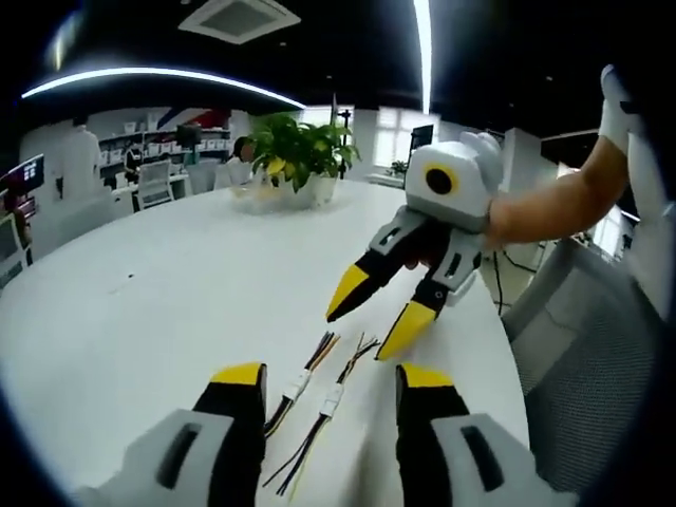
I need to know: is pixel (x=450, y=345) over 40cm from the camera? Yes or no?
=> no
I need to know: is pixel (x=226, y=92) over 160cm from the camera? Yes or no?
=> yes
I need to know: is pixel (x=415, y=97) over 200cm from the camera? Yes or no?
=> yes
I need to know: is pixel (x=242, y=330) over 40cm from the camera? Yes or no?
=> no
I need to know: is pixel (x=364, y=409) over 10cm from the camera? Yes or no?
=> yes
